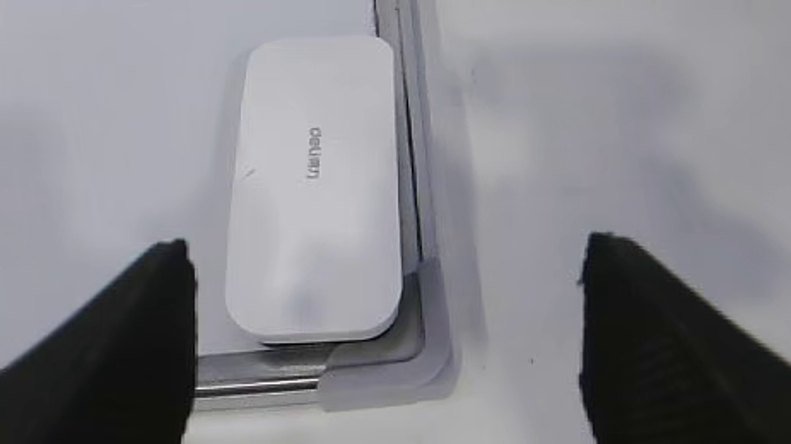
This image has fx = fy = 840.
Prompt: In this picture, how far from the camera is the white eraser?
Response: 315 mm.

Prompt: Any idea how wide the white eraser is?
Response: 63 mm.

